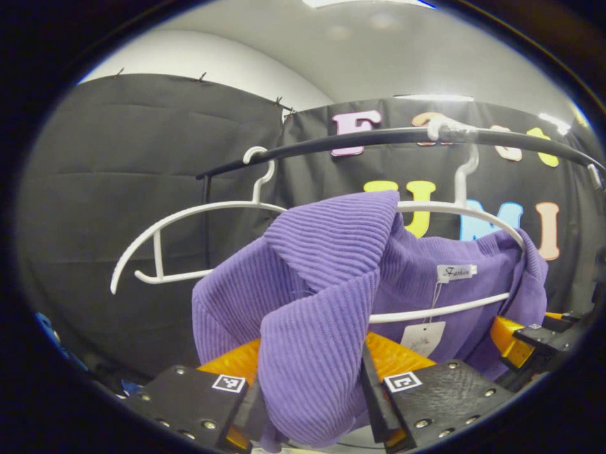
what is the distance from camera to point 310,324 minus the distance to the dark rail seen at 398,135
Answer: Approximately -9.0 centimetres
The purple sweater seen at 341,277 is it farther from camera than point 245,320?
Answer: No
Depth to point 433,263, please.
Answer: Approximately 16.0 centimetres
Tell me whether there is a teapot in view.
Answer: No, there is no teapot in view.
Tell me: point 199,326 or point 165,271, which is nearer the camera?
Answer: Point 199,326
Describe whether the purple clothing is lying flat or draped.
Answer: It is draped loosely, partly on a hanger and partly bunched up near the gripper.
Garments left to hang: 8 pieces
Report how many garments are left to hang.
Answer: 8 pieces
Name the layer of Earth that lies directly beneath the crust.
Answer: The mantle
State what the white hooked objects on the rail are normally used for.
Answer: They are normally used for hanging up clothes.
